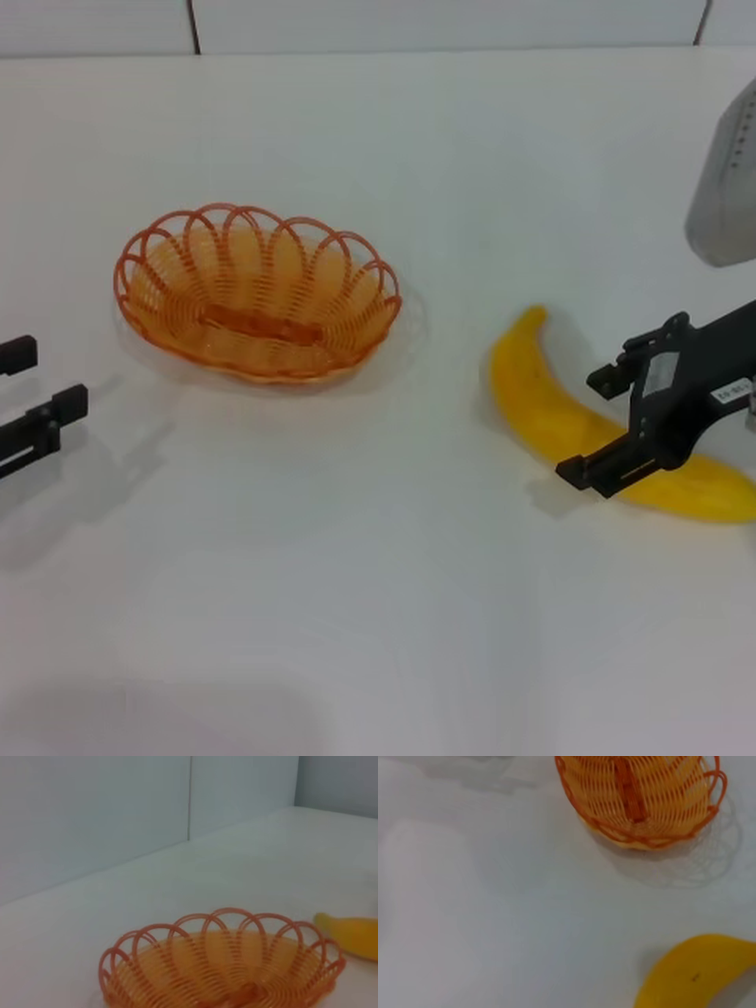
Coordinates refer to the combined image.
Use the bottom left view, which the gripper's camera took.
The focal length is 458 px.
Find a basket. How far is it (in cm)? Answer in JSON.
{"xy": [222, 975], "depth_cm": 35.2}
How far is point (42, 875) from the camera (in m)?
0.534
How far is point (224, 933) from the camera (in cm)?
37.2
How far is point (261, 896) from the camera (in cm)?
53.3
